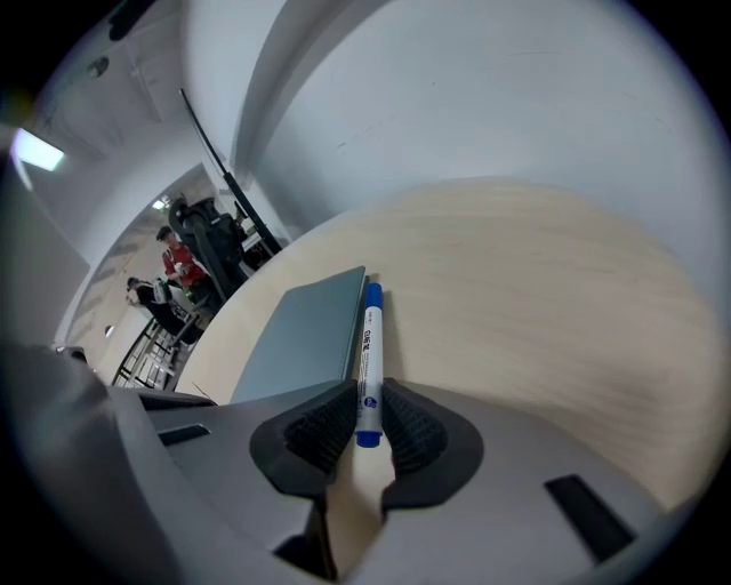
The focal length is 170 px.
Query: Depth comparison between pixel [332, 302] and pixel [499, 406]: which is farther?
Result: Pixel [332, 302]
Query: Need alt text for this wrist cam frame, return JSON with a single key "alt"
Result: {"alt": "Fisheye view of a gripper at a blue-capped marker beside a notebook on a light wood surface"}
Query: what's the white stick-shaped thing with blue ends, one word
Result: Marker
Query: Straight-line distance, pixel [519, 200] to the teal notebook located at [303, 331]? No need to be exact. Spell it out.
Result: Sixteen inches
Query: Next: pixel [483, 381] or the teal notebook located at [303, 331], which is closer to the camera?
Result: Pixel [483, 381]
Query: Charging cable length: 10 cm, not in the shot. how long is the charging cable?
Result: The charging cable is 10 cm long.
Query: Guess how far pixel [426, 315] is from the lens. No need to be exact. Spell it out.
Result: Six inches
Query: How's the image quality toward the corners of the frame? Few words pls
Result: dark, heavy fisheye vignetting
